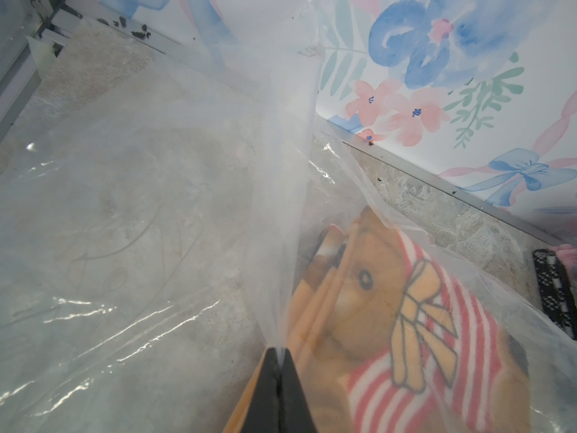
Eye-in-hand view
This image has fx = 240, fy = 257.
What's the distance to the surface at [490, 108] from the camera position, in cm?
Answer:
Somewhere near 32 cm.
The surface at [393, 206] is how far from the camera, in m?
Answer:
0.35 m or so.
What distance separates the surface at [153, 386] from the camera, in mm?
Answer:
About 185 mm.
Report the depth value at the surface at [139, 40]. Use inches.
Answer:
Roughly 11 in from the viewpoint.
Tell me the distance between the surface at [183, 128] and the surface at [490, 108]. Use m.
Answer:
About 0.38 m.
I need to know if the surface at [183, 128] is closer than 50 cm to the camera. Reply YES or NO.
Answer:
YES.
